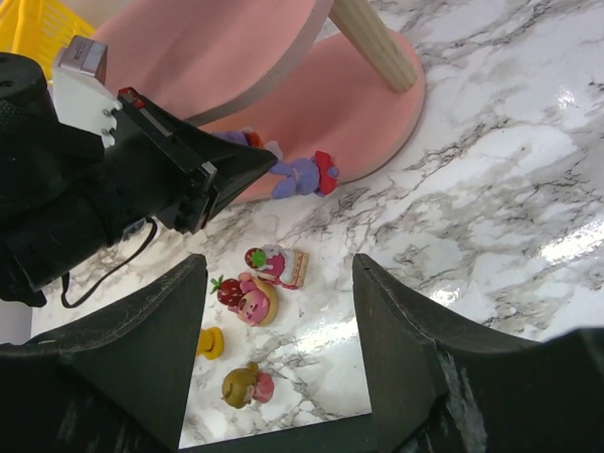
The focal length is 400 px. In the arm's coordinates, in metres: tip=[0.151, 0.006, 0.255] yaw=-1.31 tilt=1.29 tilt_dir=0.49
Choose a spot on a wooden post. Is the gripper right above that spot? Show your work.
Wooden post: pixel (353, 15)
Where the gripper would land: (465, 310)
Gap right in the picture ≈ -0.011 m
Gap up in the picture ≈ 0.210 m
Picture right, in the arm's axes = (cos(yaw), sin(yaw)) = (cos(-1.31), sin(-1.31)) = (0.258, -0.966)
Picture up, in the arm's axes = (-sin(yaw), cos(yaw)) = (0.966, 0.258)
Move = gap right × picture right + gap up × picture up = -0.011 × (0.258, -0.966) + 0.210 × (0.966, 0.258) = (0.200, 0.065) m
New position = tip + move = (0.151, 0.006) + (0.200, 0.065) = (0.351, 0.071) m
Distance to move = √(0.200² + 0.065²) = 0.210 m
Lined up (within 0.02 m)? 0.210 ≥ 0.02, so no
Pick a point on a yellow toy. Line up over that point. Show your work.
Yellow toy: pixel (209, 341)
Where the gripper would land: (465, 310)
Gap right in the picture ≈ -0.291 m
Gap up in the picture ≈ -0.020 m
Picture right, in the arm's axes = (cos(yaw), sin(yaw)) = (cos(-1.31), sin(-1.31)) = (0.258, -0.966)
Picture up, in the arm's axes = (-sin(yaw), cos(yaw)) = (0.966, 0.258)
Move = gap right × picture right + gap up × picture up = -0.291 × (0.258, -0.966) + (-0.020) × (0.966, 0.258) = (-0.094, 0.276) m
New position = tip + move = (0.151, 0.006) + (-0.094, 0.276) = (0.057, 0.282) m
Distance to move = √((-0.094)² + 0.276²) = 0.292 m
Lined up to begin with (within 0.02 m)? 0.292 ≥ 0.02, so no
